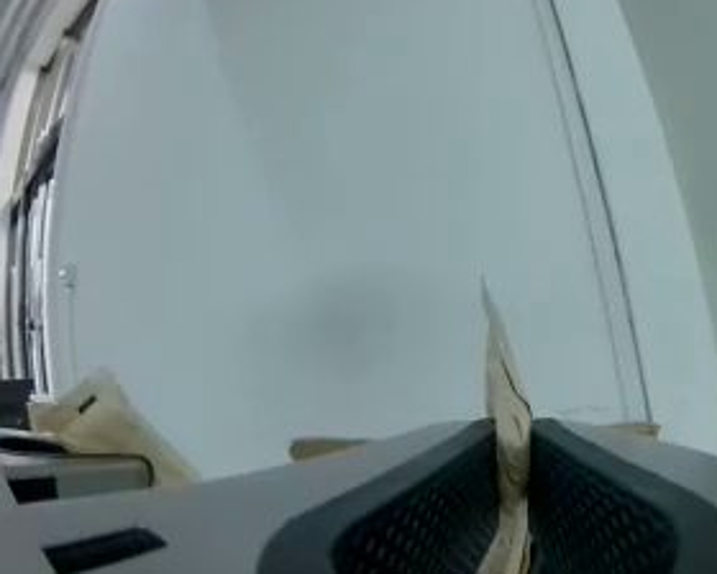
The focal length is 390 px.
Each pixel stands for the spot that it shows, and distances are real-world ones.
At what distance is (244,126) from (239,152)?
59 mm

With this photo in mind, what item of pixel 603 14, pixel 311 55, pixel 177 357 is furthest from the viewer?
pixel 177 357

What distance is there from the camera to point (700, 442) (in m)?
0.324

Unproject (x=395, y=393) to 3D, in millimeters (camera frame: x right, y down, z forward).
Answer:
(53, 169, 628)

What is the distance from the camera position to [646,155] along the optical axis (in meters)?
0.358

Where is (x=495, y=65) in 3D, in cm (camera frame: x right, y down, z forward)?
(19.0, -34.6, 51.5)

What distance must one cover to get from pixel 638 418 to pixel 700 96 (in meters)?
0.544

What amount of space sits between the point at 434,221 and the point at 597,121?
284 mm

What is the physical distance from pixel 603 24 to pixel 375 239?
488 mm

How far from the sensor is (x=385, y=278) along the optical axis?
2.086ft

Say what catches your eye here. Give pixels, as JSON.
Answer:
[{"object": "wrapper", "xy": [505, 426]}]

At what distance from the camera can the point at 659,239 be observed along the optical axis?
354mm

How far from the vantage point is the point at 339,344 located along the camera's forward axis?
0.697 m

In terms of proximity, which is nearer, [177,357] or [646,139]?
[646,139]

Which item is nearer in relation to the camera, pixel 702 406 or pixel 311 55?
pixel 702 406

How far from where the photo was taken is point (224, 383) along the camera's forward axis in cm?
91.2

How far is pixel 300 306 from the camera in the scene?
29.65 inches

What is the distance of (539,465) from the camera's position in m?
0.097
